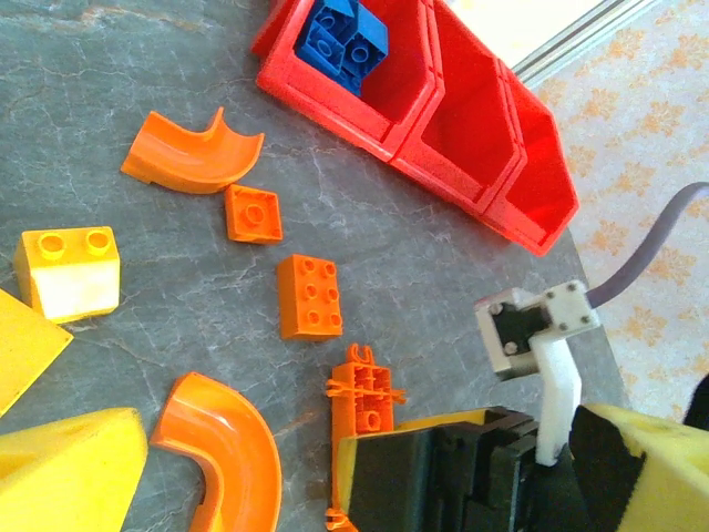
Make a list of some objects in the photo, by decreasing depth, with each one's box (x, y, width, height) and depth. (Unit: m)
- red plastic bin: [482, 75, 97, 181]; 0.501 m
- red plastic bin: [391, 3, 135, 213]; 0.444 m
- blue toy brick: [335, 69, 27, 27]; 0.355 m
- red plastic bin: [251, 0, 191, 162]; 0.350 m
- blue toy brick: [339, 4, 50, 75]; 0.337 m
- blue toy brick: [296, 22, 49, 57]; 0.309 m
- orange toy connector: [225, 185, 59, 59]; 0.264 m
- orange toy connector: [326, 344, 79, 188]; 0.251 m
- orange toy connector: [277, 255, 66, 85]; 0.250 m
- orange curved track piece: [121, 108, 144, 86]; 0.235 m
- orange curved track piece: [151, 372, 130, 160]; 0.201 m
- yellow toy brick: [14, 227, 106, 96]; 0.168 m

